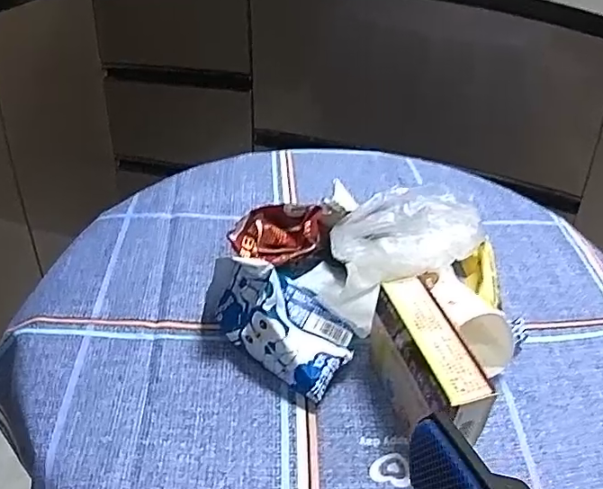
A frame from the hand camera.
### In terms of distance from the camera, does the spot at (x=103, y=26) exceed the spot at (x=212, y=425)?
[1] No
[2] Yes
2

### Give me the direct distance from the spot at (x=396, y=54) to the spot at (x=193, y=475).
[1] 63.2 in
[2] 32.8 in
2

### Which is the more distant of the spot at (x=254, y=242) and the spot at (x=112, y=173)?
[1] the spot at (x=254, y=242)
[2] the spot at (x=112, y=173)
2

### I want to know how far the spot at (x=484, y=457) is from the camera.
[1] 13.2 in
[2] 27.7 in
1

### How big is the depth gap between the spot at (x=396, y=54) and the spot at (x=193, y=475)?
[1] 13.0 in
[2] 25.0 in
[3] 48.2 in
2

